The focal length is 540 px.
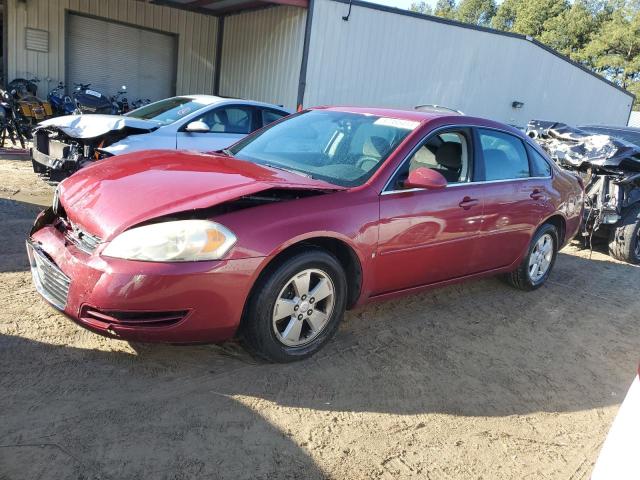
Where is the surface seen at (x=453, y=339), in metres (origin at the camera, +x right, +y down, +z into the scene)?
(0.99, 0.74, 3.99)

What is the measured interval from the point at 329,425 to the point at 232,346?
0.95 m

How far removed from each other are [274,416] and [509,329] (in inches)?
92.4

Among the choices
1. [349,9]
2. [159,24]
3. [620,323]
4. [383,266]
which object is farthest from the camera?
[159,24]

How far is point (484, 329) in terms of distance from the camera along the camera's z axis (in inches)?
167

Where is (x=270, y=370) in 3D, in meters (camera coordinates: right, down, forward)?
(-0.30, 0.78, 3.20)

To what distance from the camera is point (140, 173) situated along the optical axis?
338 cm

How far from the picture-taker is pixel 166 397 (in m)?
2.82

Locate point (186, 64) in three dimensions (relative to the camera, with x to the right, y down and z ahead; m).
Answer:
(-3.94, -5.18, 15.80)

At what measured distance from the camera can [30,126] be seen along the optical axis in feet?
35.3

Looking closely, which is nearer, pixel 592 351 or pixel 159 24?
pixel 592 351

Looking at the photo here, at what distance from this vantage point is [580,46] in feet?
136

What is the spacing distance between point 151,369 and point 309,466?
115cm

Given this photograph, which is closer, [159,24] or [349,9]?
[349,9]

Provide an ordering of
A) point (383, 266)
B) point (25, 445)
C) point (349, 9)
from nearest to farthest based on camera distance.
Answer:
point (25, 445) < point (383, 266) < point (349, 9)

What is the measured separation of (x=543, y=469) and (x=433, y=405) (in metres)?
0.65

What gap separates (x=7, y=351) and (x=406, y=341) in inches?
99.9

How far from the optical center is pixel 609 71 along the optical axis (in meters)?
42.1

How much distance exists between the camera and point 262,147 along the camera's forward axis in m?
4.22

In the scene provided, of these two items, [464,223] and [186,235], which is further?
[464,223]

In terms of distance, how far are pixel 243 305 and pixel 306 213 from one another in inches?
25.4

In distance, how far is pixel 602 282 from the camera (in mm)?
6043

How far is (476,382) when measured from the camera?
11.1 feet
